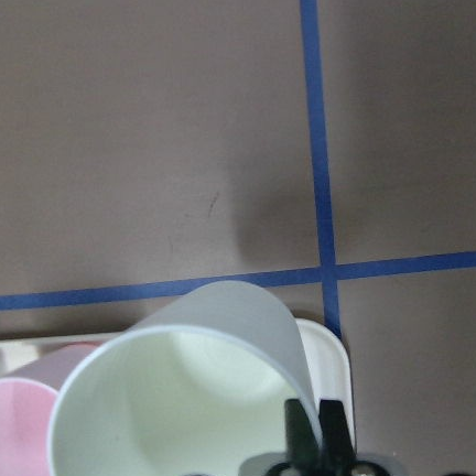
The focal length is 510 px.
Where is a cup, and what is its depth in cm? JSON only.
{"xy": [182, 396], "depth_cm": 20.9}
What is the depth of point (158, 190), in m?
0.322
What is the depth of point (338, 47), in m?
0.303
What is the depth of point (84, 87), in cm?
31.4
